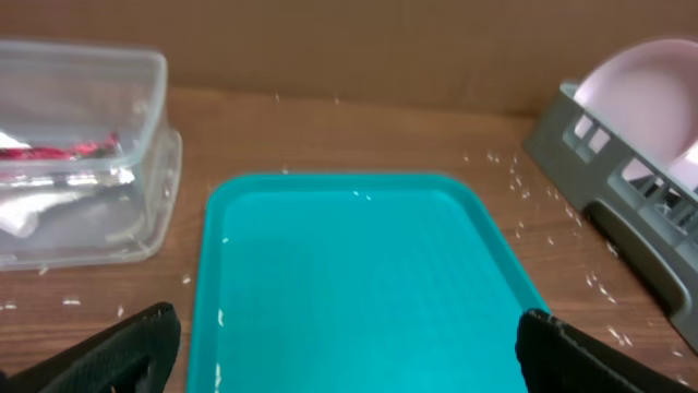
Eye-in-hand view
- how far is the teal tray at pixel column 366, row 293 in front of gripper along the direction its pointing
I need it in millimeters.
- Approximately 177 millimeters.
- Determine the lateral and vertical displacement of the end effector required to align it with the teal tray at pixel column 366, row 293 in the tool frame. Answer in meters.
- Shift 0.015 meters to the right and 0.145 meters down.
